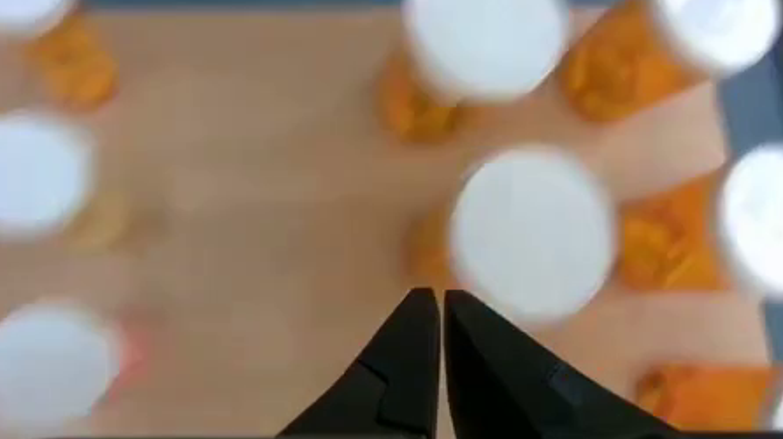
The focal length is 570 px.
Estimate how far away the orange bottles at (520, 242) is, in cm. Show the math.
Actual span ≈ 4.4 cm
Edges: (464, 184), (582, 306)
Span in the image = √((582 - 464)² + (306 - 184)²) = 170 px
Distance = focal length × actual span / span in the image = 570 × 4.4 / 170 = 14.8 cm
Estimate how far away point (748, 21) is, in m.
0.174
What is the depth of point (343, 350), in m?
0.196
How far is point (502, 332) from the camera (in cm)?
8.5
